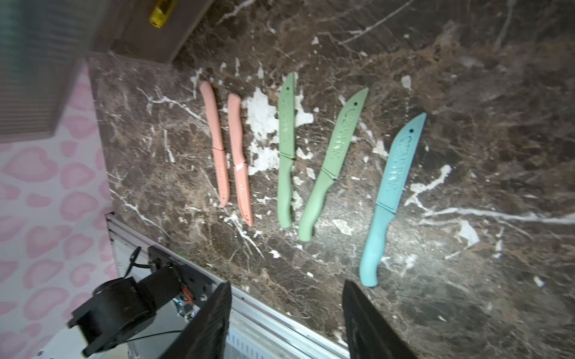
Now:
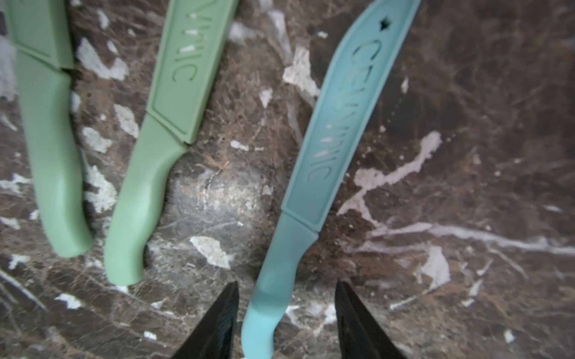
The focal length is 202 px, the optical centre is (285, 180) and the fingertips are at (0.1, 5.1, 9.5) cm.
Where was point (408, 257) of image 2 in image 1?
[449, 227]
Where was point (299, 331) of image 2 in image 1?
[391, 273]
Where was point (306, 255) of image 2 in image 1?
[390, 227]
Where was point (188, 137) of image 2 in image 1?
[336, 177]
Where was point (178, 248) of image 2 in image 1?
[327, 225]
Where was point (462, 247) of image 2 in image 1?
[480, 220]
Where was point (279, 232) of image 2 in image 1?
[375, 214]
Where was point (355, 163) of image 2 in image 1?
[409, 181]
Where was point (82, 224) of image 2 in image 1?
[290, 215]
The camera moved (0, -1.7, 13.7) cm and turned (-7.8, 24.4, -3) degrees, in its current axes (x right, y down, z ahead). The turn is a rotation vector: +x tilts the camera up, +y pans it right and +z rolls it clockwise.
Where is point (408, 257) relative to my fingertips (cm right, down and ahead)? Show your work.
Match in image 1: (449, 227)
Lens distortion: small
Without the rotation = (449, 227) rotated by (7.8, -24.4, 3) degrees = (335, 197)
Shift in x = 335 - 408 = -73 px
Pixels from centre = 335 - 285 = 50 px
Depth = (focal length × move right - pixels from centre × move ahead) / shift = (202 × 0 - 50 × 13.7) / (-73) = (0 - 685) / (-73) = -685 / (-73) = 9.4 cm
Right of the camera ≈ 5.8 cm
Down from the camera ≈ 3.3 cm
Offset = (right, down, depth) - fingertips = (5.8, 3.3, 9.4) - (0.1, 5.1, 9.5) = (5.7, -1.8, -0.1) cm
Between the fingers? no
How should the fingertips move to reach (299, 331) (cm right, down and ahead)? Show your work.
Match in image 1: (391, 273)
Lens distortion: small
Without the rotation = (391, 273) rotated by (7.8, -24.4, 3) degrees = (291, 236)
Shift in y = 236 - 331 = -95 px
Pixels from centre = 236 - 180 = 56 px
Depth = (focal length × move down - pixels from centre × move ahead) / shift = (202 × (-1.7) - 56 × 13.7) / (-95) = (-343.4 - 767.2) / (-95) = -1110.6 / (-95) = 11.7 cm
Right of the camera ≈ 0.8 cm
Down from the camera ≈ 8.2 cm
Offset = (right, down, depth) - fingertips = (0.8, 8.2, 11.7) - (0.1, 5.1, 9.5) = (0.7, 3.1, 2.2) cm
Between the fingers? no
